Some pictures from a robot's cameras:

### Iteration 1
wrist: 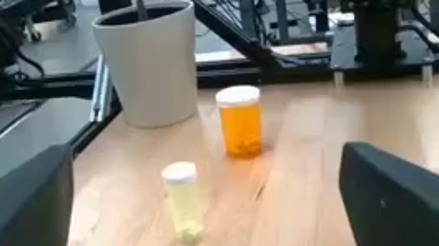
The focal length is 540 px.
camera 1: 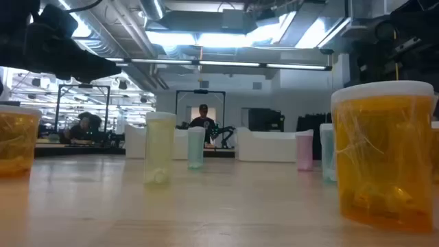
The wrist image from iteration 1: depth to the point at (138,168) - 55 centimeters.

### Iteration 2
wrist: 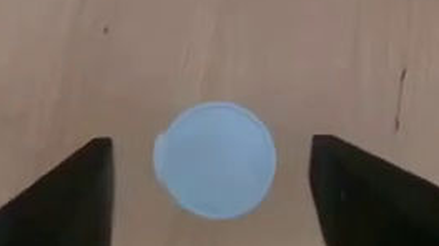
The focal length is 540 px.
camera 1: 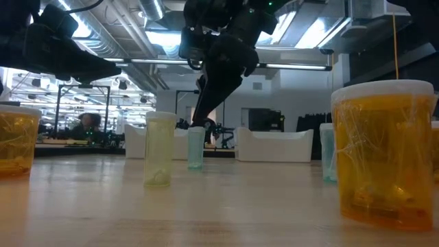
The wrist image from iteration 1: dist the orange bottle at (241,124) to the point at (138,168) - 11 centimeters.
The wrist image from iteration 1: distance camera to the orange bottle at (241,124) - 55 centimeters.

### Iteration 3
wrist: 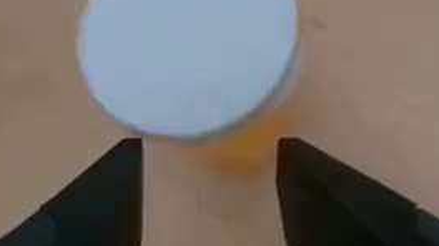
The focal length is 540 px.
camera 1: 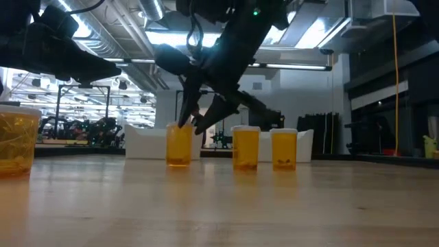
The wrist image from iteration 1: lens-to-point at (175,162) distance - 56 centimeters.
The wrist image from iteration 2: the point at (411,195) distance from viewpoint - 8 centimeters.
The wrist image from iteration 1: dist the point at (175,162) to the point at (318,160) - 14 centimeters.
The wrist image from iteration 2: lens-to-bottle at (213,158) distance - 12 centimeters.
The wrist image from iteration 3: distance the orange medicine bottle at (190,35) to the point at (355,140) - 7 centimeters.
